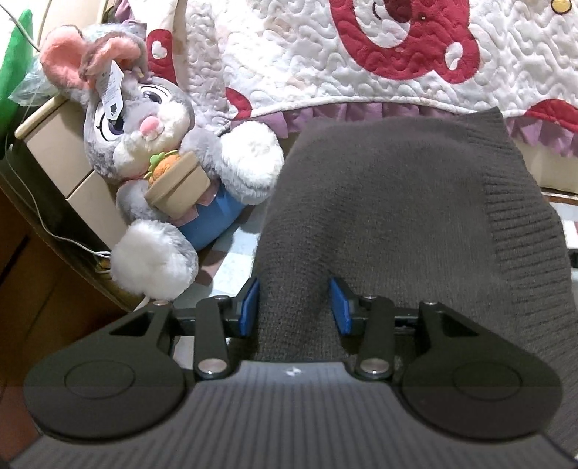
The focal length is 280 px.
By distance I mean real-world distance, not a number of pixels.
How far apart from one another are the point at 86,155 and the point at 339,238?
0.44 m

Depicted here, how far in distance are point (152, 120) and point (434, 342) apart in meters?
0.39

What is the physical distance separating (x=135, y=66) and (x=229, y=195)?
11.12 inches

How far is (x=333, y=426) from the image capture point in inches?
1.75

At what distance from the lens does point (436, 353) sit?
0.202 feet

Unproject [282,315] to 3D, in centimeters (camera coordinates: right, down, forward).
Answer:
(-0.3, 3.9, 12.9)

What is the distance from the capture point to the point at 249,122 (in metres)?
0.40

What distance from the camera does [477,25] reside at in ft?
0.64

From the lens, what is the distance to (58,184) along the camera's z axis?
361mm

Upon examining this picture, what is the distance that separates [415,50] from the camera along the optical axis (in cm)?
27.8

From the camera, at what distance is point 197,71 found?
17.98 inches

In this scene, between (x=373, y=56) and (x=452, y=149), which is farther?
(x=373, y=56)

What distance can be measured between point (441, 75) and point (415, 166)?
229 millimetres

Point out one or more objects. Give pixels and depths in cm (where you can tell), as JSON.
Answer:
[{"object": "quilt", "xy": [289, 48], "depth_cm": 35.8}, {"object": "plush rabbit", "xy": [158, 152]}, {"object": "dark grey sweater", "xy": [399, 215], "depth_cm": 15.5}, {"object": "beige cabinet", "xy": [63, 157], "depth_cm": 35.5}]

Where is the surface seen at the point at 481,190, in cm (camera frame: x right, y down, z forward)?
(12.7, -2.8, 14.9)

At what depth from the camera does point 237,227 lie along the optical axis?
1.616 feet

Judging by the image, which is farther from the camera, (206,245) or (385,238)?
(206,245)

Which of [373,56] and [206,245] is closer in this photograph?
[373,56]
